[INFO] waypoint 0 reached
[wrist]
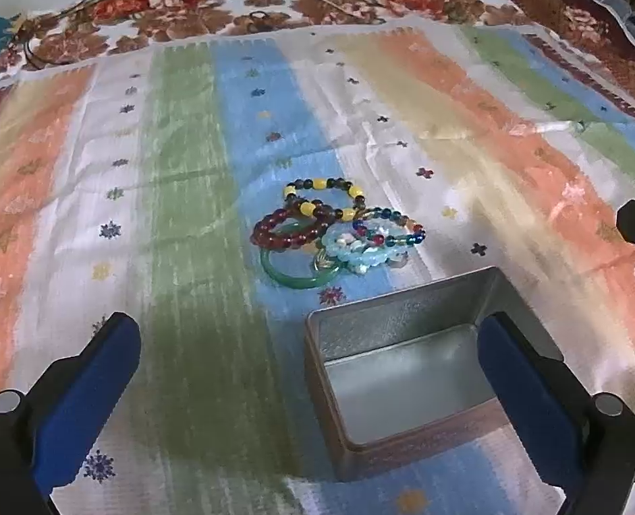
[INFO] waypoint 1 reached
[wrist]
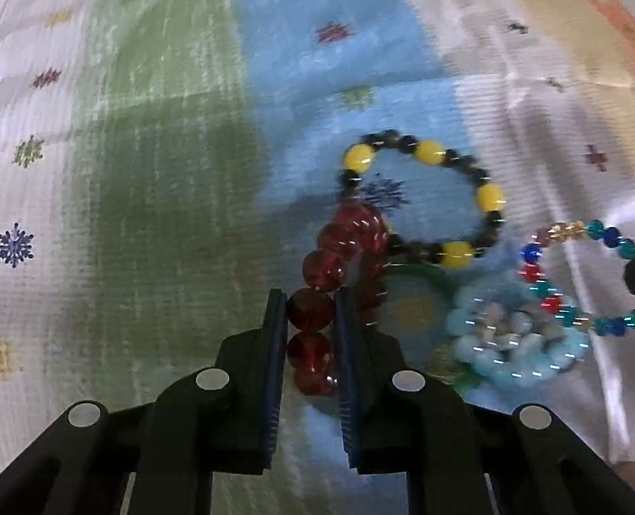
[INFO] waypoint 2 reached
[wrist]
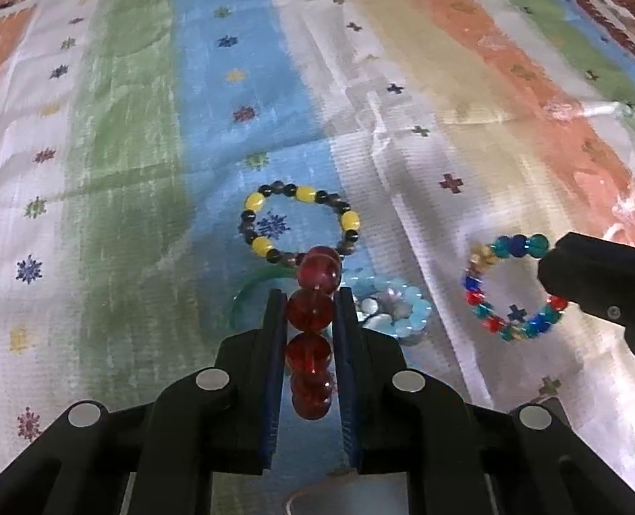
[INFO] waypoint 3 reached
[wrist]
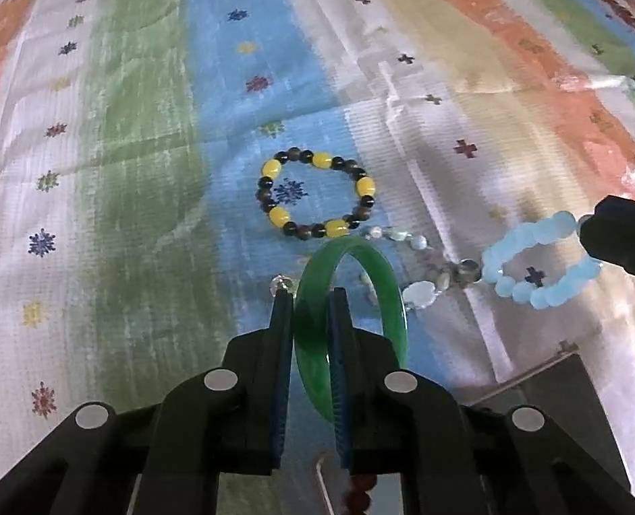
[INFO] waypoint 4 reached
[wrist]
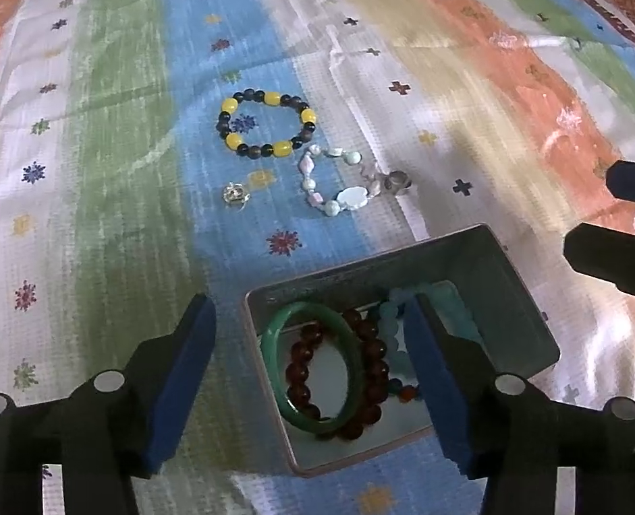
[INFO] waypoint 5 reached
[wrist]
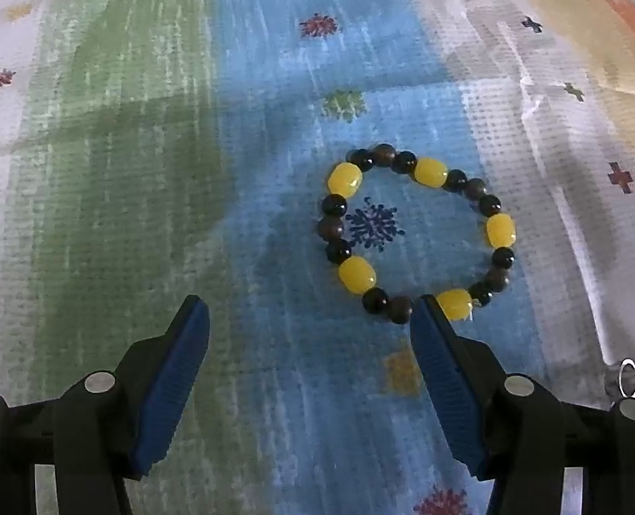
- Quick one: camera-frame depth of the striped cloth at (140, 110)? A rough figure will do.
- Approximately 17cm.
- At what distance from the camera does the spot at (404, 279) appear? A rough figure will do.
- Roughly 16cm from the viewpoint.
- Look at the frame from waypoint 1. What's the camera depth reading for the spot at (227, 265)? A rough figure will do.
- The spot at (227, 265) sits about 18cm away.
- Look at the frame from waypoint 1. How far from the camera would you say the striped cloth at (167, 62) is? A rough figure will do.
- Somewhere near 21cm.
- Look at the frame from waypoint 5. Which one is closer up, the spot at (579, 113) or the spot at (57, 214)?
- the spot at (57, 214)
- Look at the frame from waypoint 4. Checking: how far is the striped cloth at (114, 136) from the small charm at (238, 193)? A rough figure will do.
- About 13cm, straight-line.
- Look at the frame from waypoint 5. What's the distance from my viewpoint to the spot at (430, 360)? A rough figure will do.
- The spot at (430, 360) sits about 10cm away.
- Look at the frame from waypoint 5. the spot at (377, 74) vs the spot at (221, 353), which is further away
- The spot at (377, 74) is the farther one.
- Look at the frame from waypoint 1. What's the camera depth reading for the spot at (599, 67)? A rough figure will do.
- 24cm or so.
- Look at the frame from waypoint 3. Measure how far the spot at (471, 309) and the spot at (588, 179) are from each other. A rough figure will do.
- ~18cm
